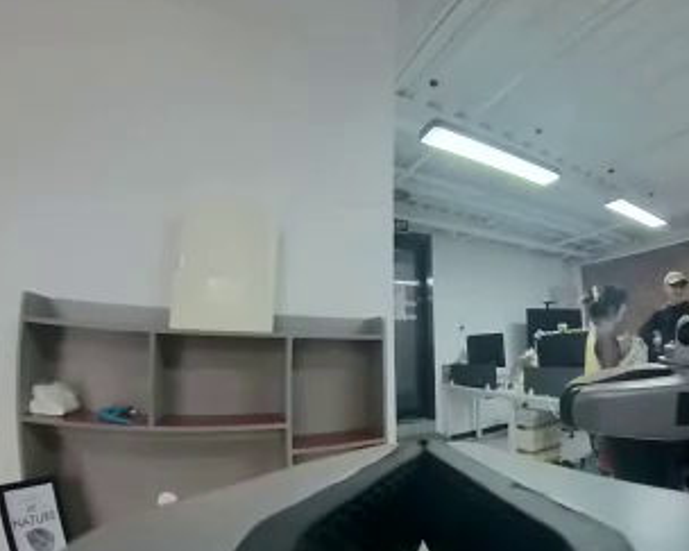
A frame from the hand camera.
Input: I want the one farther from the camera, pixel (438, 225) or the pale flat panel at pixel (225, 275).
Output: Pixel (438, 225).
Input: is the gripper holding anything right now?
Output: doesn't look like it
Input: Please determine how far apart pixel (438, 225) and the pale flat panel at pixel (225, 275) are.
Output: 323.1 cm.
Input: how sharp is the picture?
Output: a bit soft and blurry
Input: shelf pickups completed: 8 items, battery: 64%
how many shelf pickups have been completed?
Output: 8 items
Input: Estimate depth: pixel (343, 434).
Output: 92.9 cm.
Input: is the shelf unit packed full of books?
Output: no, it's mostly empty
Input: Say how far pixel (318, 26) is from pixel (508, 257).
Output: 408.2 cm.
